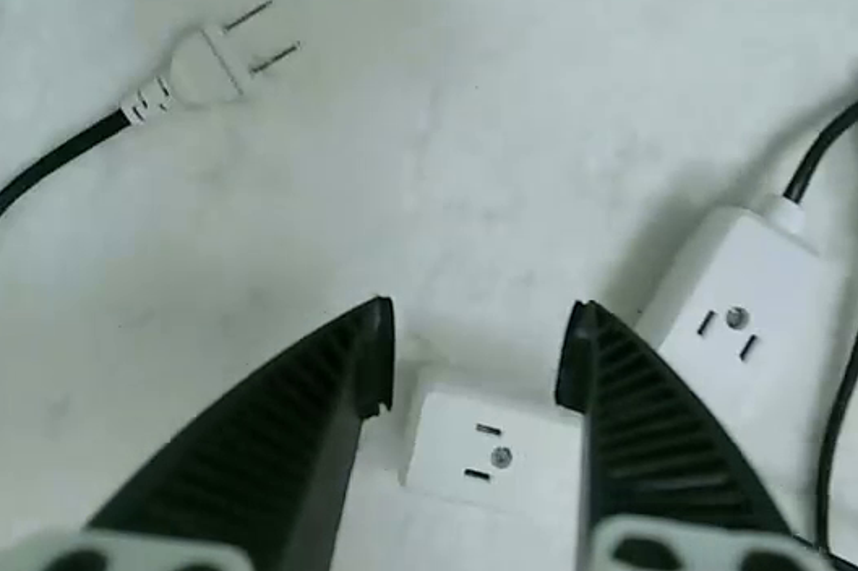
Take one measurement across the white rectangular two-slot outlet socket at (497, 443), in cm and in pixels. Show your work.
Actual span ≈ 2.9 cm
Edge pixels: (484, 505), (507, 399)
Apparent span = √((507 - 484)² + (505 - 399)²) = 108 px
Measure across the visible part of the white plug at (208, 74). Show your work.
Actual span ≈ 2.1 cm
Edge pixels: (192, 29), (219, 102)
Apparent span = √((219 - 192)² + (102 - 29)²) = 78 px
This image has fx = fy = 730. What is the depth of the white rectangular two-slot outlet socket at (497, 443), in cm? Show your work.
Distance from the camera = focal length · actual span / apparent span = 730 · 2.9 / 108 = 19.6 cm
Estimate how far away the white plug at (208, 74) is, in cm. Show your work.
Distance from the camera = focal length · actual span / apparent span = 730 · 2.1 / 78 = 19.7 cm
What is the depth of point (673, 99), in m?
0.20
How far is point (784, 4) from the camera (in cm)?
19.4
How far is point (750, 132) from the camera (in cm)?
19.7
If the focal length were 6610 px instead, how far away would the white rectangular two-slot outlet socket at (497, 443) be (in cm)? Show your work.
Distance from the camera = focal length · actual span / apparent span = 6610 · 2.9 / 108 = 177.5 cm
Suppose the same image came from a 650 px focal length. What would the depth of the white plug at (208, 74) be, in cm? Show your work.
Distance from the camera = focal length · actual span / apparent span = 650 · 2.1 / 78 = 17.5 cm
